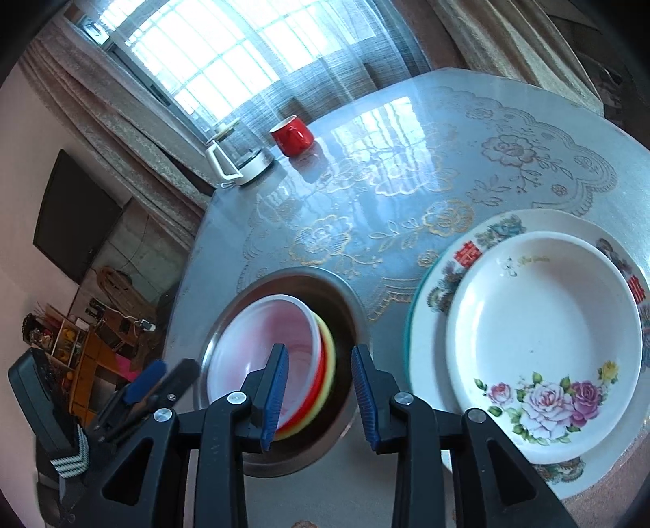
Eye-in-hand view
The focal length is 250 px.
Prompt: Depth of the pink bowl at [260, 341] minus depth of pixel [471, 245]? If something is missing from the image, reply "missing".
Response: The camera's distance to the pink bowl at [260, 341] is greater than its distance to pixel [471, 245] by 55 mm.

Prompt: What depth would a depth sensor at the camera report for the patterned plate at [447, 280]? If something is missing from the image, reply "missing".
Response: From the lens, the patterned plate at [447, 280] is about 156 mm away.

Prompt: Estimate the camera's range to pixel [272, 167].
Response: The depth of pixel [272, 167] is 601 mm.

Prompt: Check whether the distance from the camera to pixel [348, 263] exceeds 100 mm.
Response: Yes

